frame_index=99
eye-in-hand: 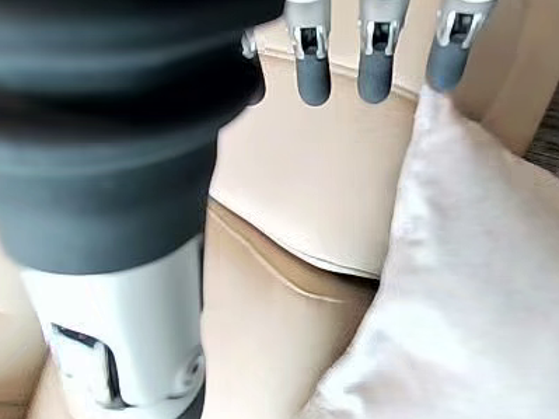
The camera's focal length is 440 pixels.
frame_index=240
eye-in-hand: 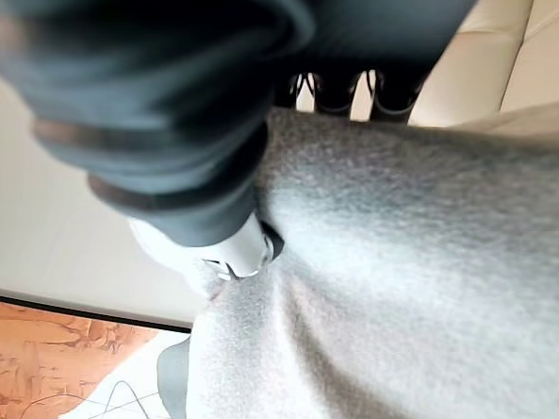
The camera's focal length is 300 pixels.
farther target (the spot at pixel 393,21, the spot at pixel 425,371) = spot at pixel 425,371
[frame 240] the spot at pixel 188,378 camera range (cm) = 12
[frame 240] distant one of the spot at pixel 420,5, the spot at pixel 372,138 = spot at pixel 372,138
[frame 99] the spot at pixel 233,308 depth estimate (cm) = 49
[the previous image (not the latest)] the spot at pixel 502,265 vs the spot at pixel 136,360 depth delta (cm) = 28
